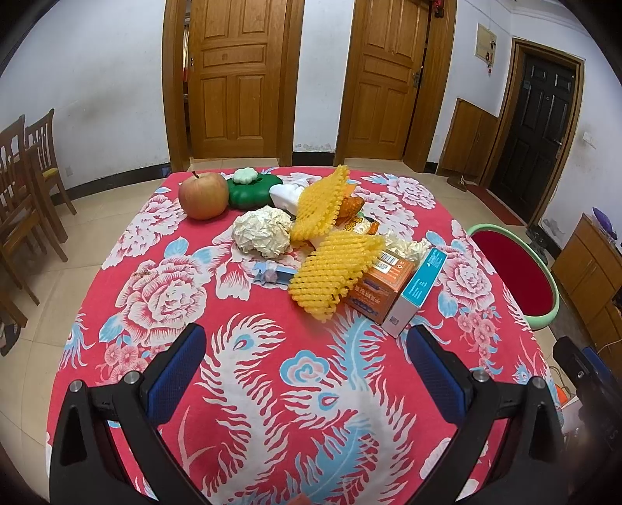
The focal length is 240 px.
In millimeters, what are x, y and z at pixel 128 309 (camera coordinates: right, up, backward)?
(-183, -53, -188)

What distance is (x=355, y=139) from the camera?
2018 millimetres

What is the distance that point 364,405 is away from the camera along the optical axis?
0.153 metres

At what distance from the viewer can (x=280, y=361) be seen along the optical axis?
0.580ft

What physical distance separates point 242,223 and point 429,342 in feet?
0.687

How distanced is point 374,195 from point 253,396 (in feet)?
1.200

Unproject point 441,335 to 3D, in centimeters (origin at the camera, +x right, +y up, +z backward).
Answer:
(13.2, -7.8, -20.1)

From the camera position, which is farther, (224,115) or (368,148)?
(368,148)

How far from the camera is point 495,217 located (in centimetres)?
166.8

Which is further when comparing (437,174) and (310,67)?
(437,174)

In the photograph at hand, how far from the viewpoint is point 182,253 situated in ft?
0.842

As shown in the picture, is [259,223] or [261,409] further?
[259,223]

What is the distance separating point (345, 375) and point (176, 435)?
0.461ft

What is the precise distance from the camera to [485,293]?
24.6 cm

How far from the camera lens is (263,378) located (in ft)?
0.537

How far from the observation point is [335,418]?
0.474ft

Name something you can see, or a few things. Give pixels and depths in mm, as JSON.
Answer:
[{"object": "orange carton", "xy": [383, 288], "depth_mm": 184}, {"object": "crumpled paper ball", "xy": [262, 236], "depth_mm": 238}, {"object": "apple", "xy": [203, 195], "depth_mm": 273}, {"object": "red floral tablecloth", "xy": [249, 420], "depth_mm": 137}, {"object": "orange snack wrapper", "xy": [352, 208], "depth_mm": 263}, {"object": "white-and-teal medicine box", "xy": [416, 293], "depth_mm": 174}]

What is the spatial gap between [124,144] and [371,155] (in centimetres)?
226.2
